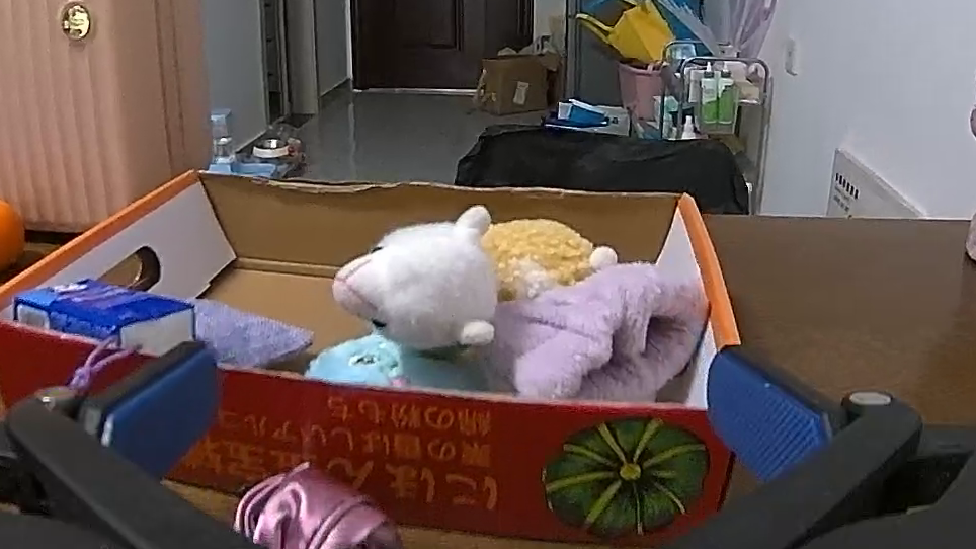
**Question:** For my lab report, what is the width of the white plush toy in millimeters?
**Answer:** Approximately 62 mm.

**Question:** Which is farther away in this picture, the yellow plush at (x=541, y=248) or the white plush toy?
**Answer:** The yellow plush is further away.

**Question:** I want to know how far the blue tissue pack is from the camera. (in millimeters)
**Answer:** The blue tissue pack sits about 285 mm away.

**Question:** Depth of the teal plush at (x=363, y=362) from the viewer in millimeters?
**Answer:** Approximately 321 mm.

